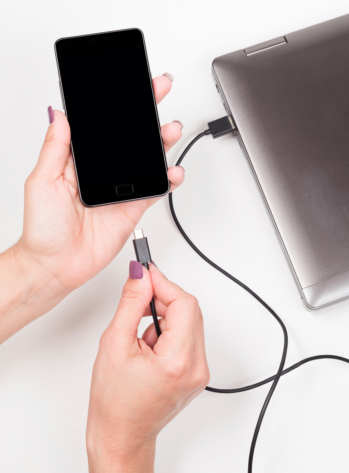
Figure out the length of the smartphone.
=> around 123 mm
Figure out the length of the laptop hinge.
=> around 35 mm
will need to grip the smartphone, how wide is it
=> around 64 mm
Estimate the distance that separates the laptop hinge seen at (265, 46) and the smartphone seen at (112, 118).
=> around 143 mm
